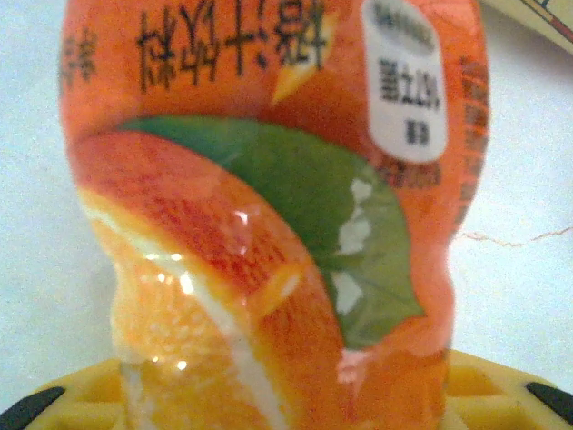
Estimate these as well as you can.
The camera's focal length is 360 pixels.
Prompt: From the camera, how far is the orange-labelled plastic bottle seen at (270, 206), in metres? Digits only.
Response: 0.05

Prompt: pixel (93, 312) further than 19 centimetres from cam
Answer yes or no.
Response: no

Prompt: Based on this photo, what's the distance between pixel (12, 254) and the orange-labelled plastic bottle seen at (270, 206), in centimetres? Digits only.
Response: 7

